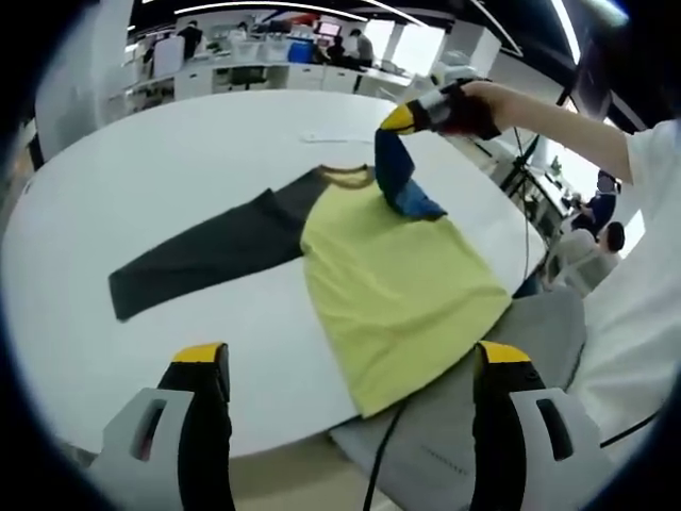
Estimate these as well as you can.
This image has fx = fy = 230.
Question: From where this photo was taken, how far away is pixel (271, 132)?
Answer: 53.5 cm.

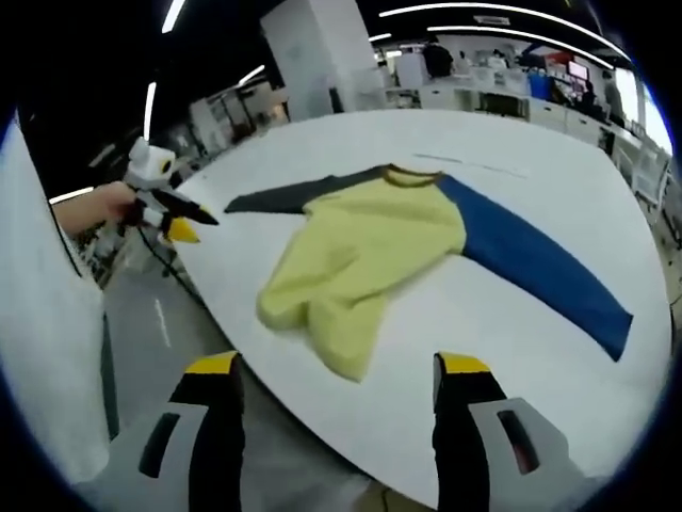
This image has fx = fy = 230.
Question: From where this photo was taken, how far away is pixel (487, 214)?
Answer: 29.9 cm.

